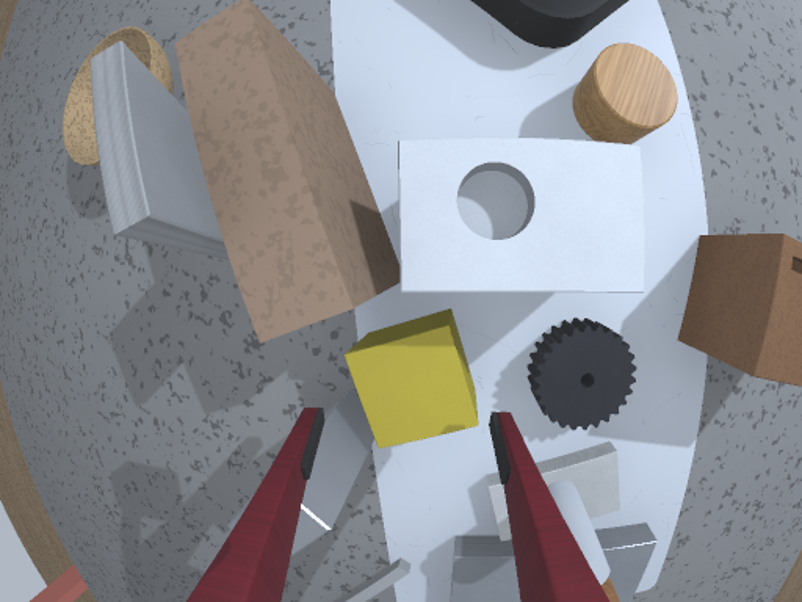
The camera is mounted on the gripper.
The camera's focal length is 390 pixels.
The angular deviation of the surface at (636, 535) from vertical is 0 degrees.
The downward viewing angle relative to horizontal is 79 degrees.
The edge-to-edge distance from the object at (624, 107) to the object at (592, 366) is 91 millimeters.
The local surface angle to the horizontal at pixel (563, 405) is 0 degrees.
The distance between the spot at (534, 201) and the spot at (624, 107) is 82 millimeters.
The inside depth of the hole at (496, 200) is 13 millimeters.
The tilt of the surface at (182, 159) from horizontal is 74 degrees.
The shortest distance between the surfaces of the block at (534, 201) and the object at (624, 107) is 27 millimeters.
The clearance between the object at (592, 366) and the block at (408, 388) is 28 millimeters.
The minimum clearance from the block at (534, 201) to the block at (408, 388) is 17 millimeters.
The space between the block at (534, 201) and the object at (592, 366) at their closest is 22 millimeters.
